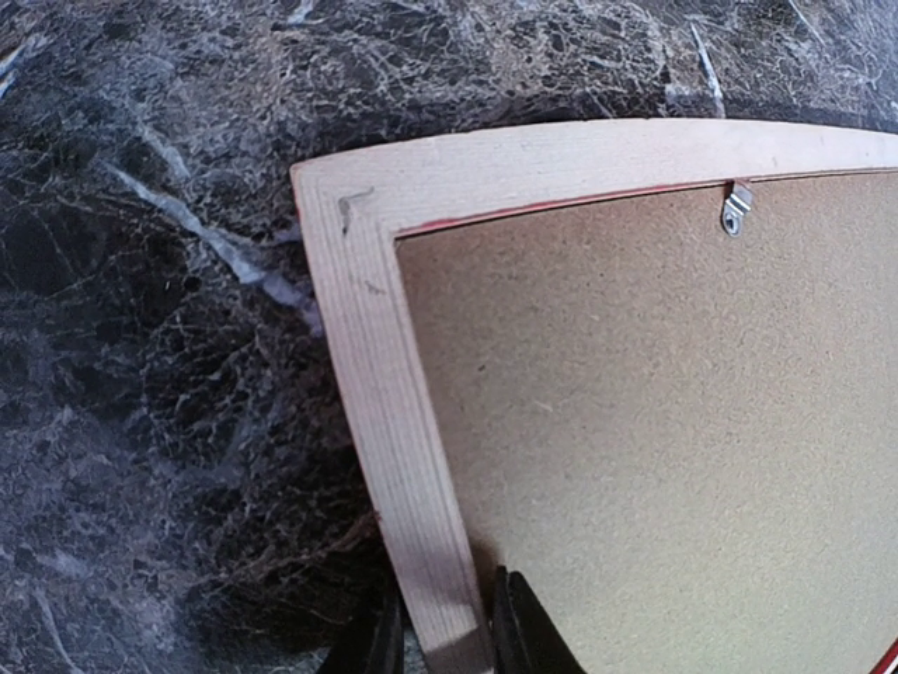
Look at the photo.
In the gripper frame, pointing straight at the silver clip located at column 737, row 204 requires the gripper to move up.
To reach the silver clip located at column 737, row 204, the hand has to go right.
